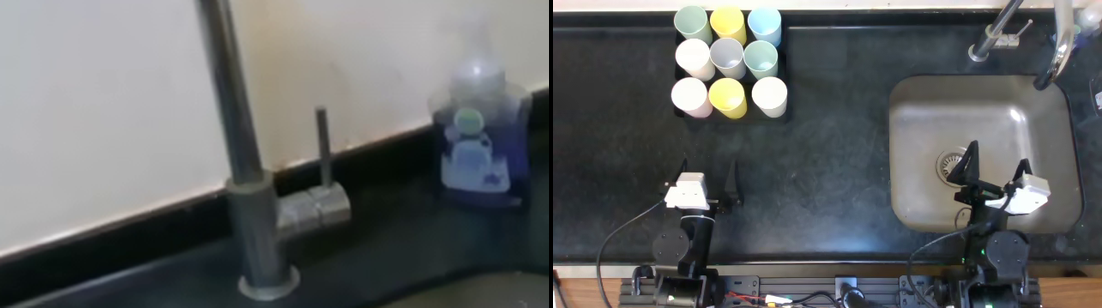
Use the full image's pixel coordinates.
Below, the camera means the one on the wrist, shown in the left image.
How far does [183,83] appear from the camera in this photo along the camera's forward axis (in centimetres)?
51.7

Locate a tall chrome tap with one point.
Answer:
[232, 91]

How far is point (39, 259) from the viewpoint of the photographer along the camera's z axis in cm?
50.3

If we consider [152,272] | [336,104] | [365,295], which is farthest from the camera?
[336,104]

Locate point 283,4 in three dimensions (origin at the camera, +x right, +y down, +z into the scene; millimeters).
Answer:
(7, -132, 536)

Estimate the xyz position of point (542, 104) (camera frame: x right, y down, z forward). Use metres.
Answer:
(0.270, -0.049, 0.637)

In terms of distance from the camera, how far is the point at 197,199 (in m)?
0.542

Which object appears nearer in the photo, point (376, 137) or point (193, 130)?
point (193, 130)

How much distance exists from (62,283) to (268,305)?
19.2 centimetres

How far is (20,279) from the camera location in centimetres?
50.3

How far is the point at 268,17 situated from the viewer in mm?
535

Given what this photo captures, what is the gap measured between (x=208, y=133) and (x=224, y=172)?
0.042 m

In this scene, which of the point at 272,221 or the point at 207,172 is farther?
the point at 207,172

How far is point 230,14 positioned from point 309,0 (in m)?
0.156

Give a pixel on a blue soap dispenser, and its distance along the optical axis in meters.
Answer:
[482,126], 0.527 meters

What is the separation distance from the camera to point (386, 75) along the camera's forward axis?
593 mm

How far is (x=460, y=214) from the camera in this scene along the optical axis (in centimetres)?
54.0

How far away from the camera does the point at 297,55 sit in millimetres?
555

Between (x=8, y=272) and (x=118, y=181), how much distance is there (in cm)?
12.3
